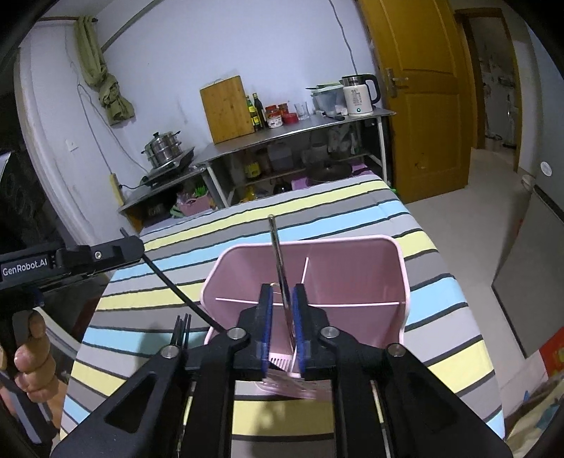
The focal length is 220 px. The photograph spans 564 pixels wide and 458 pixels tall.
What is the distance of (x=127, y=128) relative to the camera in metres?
1.285

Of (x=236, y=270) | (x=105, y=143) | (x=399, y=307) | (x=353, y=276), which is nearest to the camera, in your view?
(x=399, y=307)

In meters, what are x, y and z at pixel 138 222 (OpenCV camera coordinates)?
(-1.040, -0.100, 1.355)

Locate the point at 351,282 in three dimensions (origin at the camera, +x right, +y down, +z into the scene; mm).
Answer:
(62, 41, 179)

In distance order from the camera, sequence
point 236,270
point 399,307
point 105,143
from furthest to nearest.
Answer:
point 105,143, point 236,270, point 399,307

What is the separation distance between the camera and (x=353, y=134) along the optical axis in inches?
52.64

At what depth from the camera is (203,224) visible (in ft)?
1.815

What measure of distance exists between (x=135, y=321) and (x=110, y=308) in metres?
0.134

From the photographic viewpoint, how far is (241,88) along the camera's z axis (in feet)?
3.907

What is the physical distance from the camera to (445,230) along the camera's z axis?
1.123 metres

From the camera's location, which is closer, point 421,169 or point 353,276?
point 353,276

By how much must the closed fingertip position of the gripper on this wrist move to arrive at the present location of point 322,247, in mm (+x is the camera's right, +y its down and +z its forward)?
(32, -27, 41)

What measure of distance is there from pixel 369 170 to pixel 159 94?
160.1 centimetres

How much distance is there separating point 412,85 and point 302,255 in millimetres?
1430

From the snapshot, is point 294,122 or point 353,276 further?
point 294,122

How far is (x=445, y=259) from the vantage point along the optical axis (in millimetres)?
978

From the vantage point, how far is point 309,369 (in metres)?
0.066

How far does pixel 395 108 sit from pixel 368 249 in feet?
4.297

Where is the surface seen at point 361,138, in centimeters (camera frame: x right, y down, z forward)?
(58.4, -70.0, 137.9)

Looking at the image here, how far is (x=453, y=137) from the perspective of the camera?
1.099 metres

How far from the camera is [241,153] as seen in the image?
1.400m

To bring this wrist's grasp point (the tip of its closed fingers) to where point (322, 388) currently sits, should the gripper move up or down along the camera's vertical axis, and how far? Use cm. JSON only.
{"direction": "down", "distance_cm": 9.5}

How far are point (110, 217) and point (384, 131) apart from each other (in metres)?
1.866

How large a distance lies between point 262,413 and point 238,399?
0.036 m

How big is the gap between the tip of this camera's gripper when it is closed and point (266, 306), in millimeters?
30

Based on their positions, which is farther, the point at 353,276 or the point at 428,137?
the point at 428,137

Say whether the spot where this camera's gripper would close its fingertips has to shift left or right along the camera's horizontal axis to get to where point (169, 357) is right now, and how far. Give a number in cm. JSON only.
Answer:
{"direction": "left", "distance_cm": 4.0}
